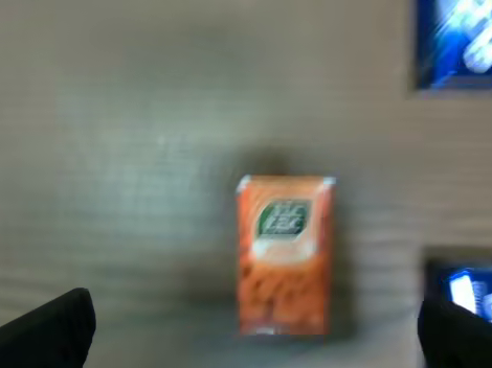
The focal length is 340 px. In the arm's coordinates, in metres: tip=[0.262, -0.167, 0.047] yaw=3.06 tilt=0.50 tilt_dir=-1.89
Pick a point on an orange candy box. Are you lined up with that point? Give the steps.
Orange candy box: at (285, 254)
Going straight down, the gripper lands at: (245, 288)
Gap right in the picture ≈ 0.014 m
Gap up in the picture ≈ 0.013 m
Picture right, in the arm's axes = (cos(yaw), sin(yaw)) = (cos(3.06), sin(3.06)) = (-0.997, 0.082)
Picture up, in the arm's axes = (-sin(yaw), cos(yaw)) = (-0.082, -0.997)
Move = gap right × picture right + gap up × picture up = 0.014 × (-0.997, 0.082) + 0.013 × (-0.082, -0.997) = (-0.015, -0.012) m
Goal = tip + move = (0.262, -0.167) + (-0.015, -0.012) = (0.247, -0.179) m
Distance to move = √((-0.015)² + (-0.012)²) = 0.019 m
Lined up (within 0.02 m)? 0.019 < 0.02, so yes
